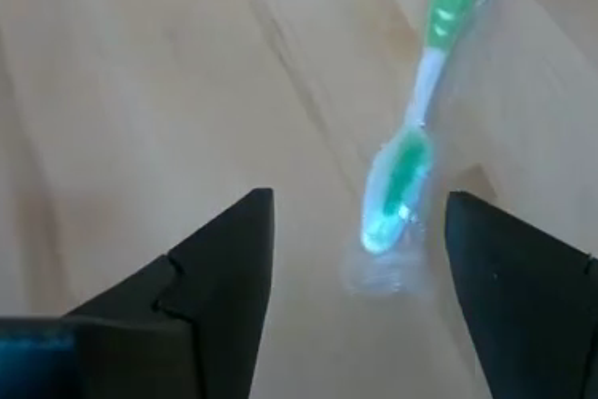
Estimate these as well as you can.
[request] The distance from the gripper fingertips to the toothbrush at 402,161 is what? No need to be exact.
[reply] 3 cm
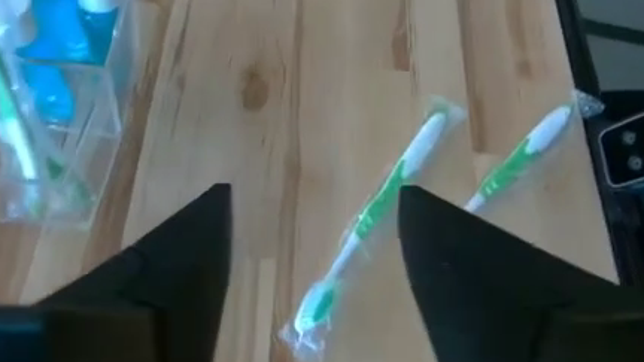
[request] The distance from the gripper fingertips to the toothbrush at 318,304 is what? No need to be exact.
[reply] 17 cm
